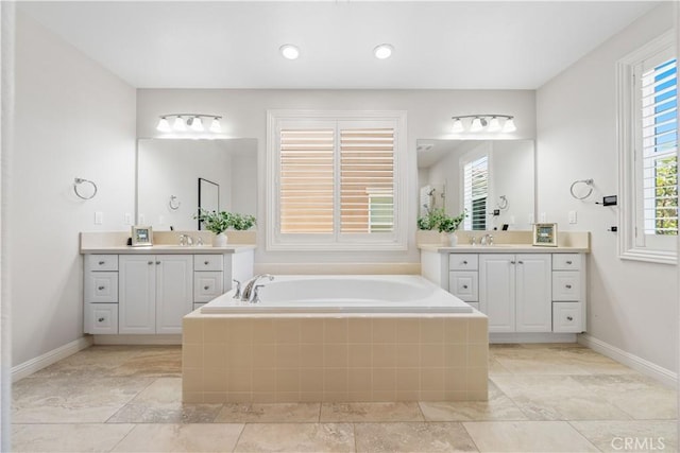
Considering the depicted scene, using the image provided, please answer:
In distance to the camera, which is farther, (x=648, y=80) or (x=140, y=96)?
(x=140, y=96)

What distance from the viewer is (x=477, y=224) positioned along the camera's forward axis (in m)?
3.54

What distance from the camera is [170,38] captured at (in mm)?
2600

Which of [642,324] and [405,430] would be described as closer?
[405,430]

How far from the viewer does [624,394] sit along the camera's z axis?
2.09 metres

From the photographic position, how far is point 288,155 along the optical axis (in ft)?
11.6

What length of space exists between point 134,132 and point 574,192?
4057mm

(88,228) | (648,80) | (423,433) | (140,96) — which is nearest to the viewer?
(423,433)

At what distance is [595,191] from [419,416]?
7.34ft

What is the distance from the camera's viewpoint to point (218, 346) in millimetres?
1986

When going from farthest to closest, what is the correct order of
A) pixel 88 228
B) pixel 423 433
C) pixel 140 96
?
pixel 140 96
pixel 88 228
pixel 423 433

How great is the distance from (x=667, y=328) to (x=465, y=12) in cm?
234

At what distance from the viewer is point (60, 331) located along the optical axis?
2662 millimetres

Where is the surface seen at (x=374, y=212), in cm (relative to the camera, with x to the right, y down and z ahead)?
(34, -14, 353)

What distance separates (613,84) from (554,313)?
5.90ft

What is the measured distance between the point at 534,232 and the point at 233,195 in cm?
288

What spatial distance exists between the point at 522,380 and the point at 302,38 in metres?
2.77

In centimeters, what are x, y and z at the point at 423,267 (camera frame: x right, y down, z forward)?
(79, 39, 341)

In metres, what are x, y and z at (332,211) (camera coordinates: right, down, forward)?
(-0.08, -0.15, 3.53)

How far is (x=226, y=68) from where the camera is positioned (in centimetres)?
305

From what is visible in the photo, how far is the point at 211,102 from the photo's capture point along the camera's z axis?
3502 mm

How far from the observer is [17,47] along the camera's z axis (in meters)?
2.26

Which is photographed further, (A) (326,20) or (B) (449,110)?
(B) (449,110)
